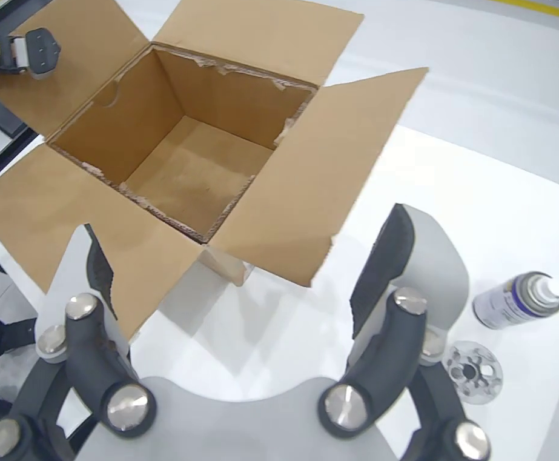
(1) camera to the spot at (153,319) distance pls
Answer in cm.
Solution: Maybe 41.7 centimetres.
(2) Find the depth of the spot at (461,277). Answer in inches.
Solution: 3.3 inches.
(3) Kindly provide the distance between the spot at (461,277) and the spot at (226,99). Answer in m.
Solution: roughly 0.435 metres
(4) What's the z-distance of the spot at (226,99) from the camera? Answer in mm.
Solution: I'd estimate 438 millimetres.
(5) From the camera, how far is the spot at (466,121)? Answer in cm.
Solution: 127.2 centimetres.
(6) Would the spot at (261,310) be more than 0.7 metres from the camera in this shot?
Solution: No.
